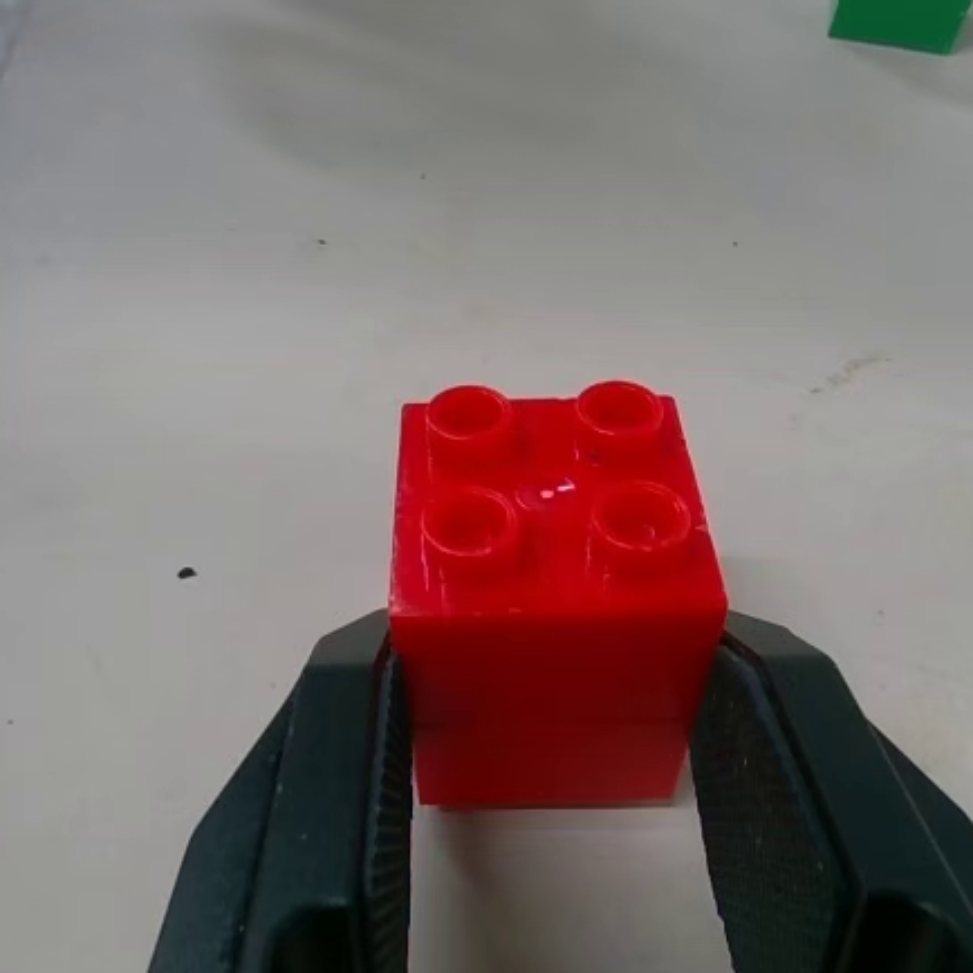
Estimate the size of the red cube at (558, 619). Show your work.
True span ≈ 4.5 cm
Edge pixels: (552, 399), (563, 802)
Apparent span = √((563 - 552)² + (802 - 399)²) = 403 px
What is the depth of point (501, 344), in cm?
15.0
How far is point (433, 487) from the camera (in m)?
0.088
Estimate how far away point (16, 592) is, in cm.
12.2
